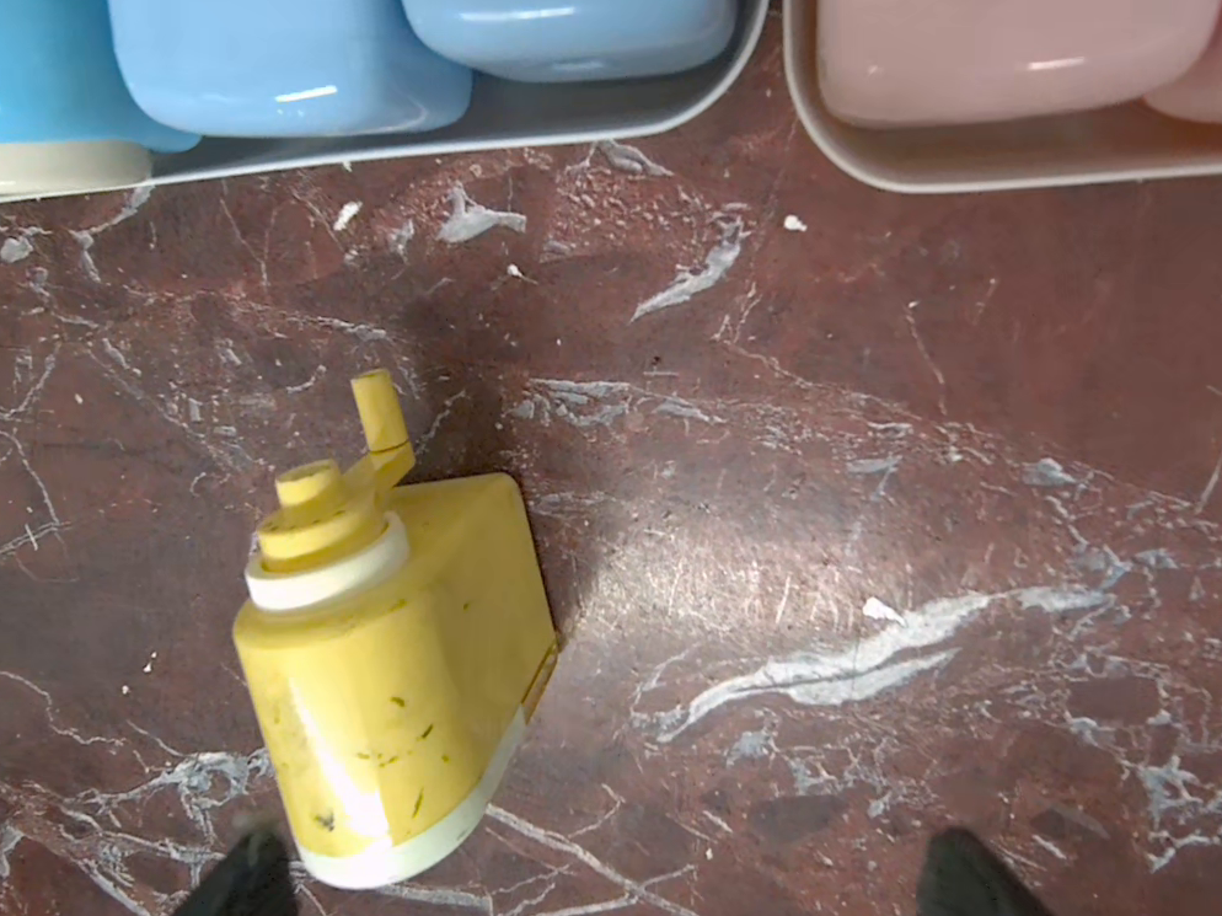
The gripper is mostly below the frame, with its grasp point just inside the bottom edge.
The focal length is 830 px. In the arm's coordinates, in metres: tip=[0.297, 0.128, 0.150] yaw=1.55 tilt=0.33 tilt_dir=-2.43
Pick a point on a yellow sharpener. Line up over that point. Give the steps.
Yellow sharpener: at (395, 630)
Where the gripper would land: (721, 481)
Gap right in the image ≈ -0.061 m
Gap up in the image ≈ -0.012 m
Image right, in the arm's axes = (cos(yaw), sin(yaw)) = (cos(1.55), sin(1.55)) = (0.021, 1.000)
Image up, in the arm's axes = (-sin(yaw), cos(yaw)) = (-1.000, 0.021)
Move = gap right × image right + gap up × image up = -0.061 × (0.021, 1.000) + (-0.012) × (-1.000, 0.021) = (0.011, -0.061) m
Goal = tip + move = (0.297, 0.128) + (0.011, -0.061) = (0.308, 0.067) m
Distance to move = √(0.011² + (-0.061)²) = 0.062 m
Lined up before the move (within 0.02 m)? 0.062 ≥ 0.02, so no
